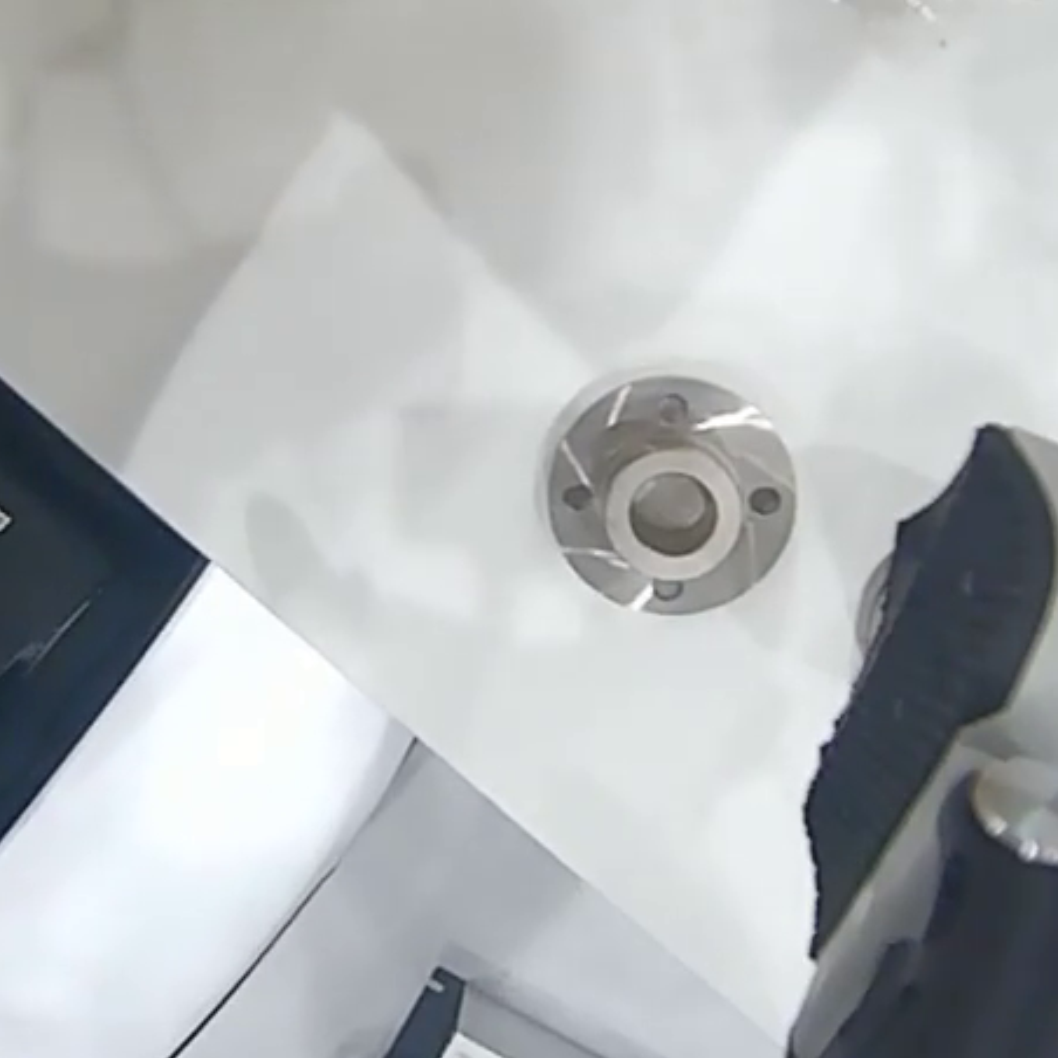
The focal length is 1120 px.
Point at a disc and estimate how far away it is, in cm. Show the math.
Position in the image: (675, 490)
Edge pixels: (539, 496), (797, 496)
Apparent span = 797 − 539 = 258 px
Actual span ≈ 6.0 cm
Distance = focal length × actual span / apparent span = 1120 × 6.0 / 258 = 26.0 cm
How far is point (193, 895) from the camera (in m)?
0.61
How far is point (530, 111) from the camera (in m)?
0.26
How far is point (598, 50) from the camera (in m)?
0.25
